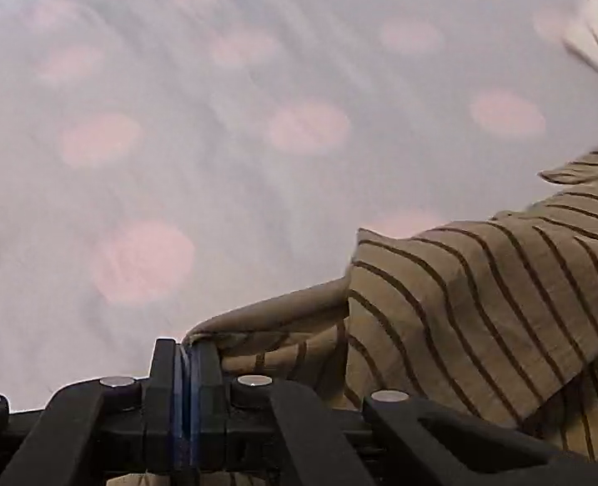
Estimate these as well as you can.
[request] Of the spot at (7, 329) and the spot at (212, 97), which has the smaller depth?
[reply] spot at (7, 329)
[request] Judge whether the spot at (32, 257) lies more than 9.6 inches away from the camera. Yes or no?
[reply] Yes
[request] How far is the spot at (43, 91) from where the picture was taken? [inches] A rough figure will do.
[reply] 22
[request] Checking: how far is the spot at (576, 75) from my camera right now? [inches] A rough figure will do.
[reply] 22
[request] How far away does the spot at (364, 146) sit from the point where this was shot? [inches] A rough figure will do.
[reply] 20
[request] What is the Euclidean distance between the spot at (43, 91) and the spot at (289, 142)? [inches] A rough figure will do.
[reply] 10
